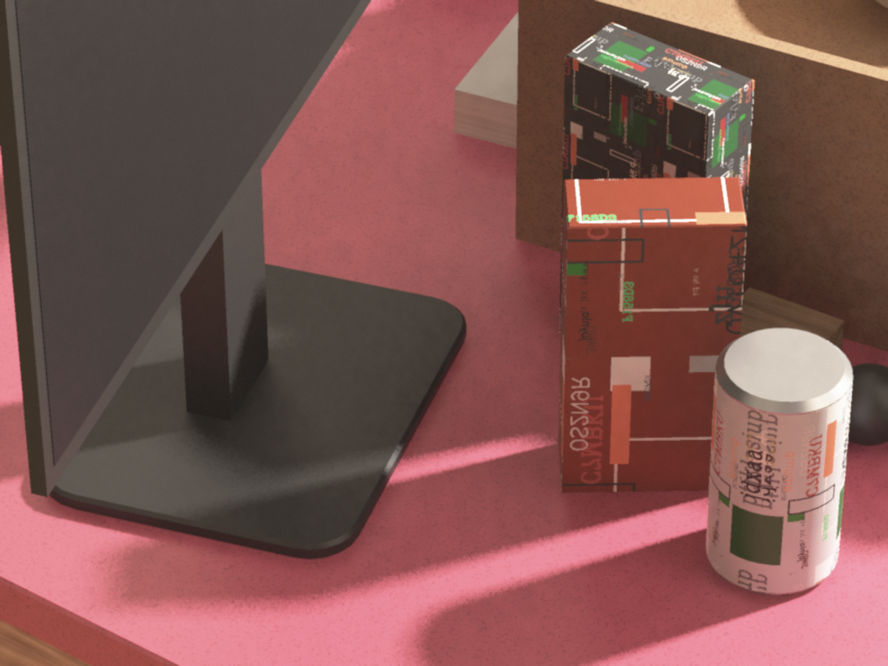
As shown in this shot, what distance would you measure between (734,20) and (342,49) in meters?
0.237

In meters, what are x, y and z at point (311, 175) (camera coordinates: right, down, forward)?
(-0.076, -0.090, 2.157)

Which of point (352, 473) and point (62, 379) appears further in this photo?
point (352, 473)

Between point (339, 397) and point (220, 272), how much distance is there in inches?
4.46

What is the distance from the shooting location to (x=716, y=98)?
74.58 inches

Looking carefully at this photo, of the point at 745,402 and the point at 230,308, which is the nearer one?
the point at 745,402

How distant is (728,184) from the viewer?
1.857 metres

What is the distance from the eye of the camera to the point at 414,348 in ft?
6.599

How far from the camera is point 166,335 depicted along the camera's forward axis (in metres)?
2.021

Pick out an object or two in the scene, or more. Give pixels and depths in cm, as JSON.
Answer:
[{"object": "box", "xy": [645, 328], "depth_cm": 186.7}, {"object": "ball", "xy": [869, 405], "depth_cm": 193.3}]

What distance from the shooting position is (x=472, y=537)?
6.245ft

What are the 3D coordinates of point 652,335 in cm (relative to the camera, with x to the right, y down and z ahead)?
(10.3, 0.1, 187.0)

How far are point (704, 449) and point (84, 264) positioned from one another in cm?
38.5

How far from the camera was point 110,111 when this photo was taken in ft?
5.493

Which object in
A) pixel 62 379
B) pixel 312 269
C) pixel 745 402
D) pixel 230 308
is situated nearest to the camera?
pixel 62 379

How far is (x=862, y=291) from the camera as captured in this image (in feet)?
6.595

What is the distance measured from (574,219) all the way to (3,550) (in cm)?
33.5

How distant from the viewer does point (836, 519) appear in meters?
1.855
